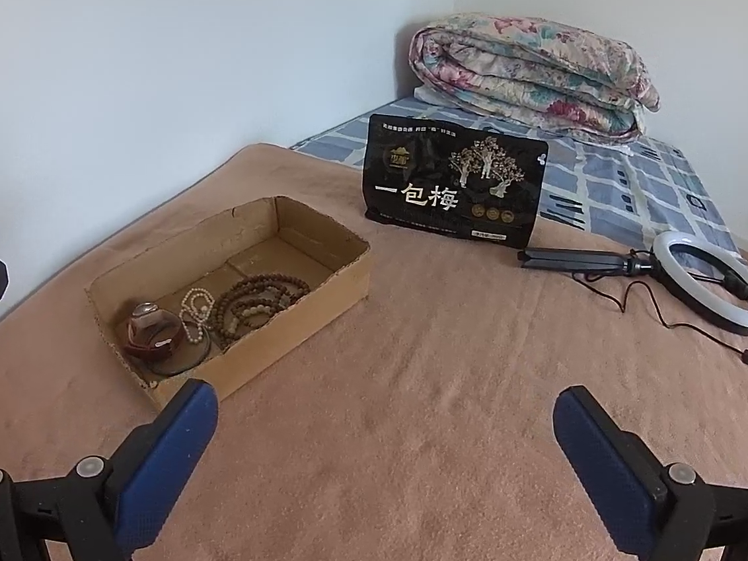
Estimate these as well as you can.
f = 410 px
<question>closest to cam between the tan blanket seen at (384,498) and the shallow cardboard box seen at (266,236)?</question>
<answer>the tan blanket</answer>
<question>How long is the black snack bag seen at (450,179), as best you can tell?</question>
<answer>23.3 cm</answer>
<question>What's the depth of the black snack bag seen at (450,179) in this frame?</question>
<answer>51.7 cm</answer>
